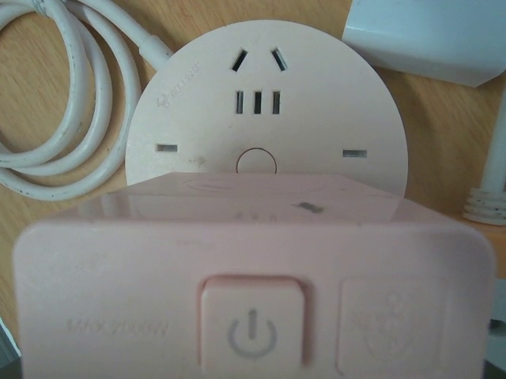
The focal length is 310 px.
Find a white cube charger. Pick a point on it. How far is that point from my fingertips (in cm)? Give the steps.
Where the fingertips would meet: pixel (252, 297), depth: about 9.5 cm
White cube charger: pixel (176, 275), depth: about 3.8 cm
Ahead = object depth - fingertip depth = 3.8 - 9.5 = -5.7 cm
Right of the fingertips: about -1.0 cm
Down from the fingertips: about -2.3 cm
Straight-line distance = sqrt(ahead^2 + right^2 + down^2) = sqrt((-5.7)^2 + (-1.0)^2 + (-2.3)^2) = 6.2 cm
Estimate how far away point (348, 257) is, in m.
0.037
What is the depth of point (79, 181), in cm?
14.8
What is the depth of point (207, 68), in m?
0.107
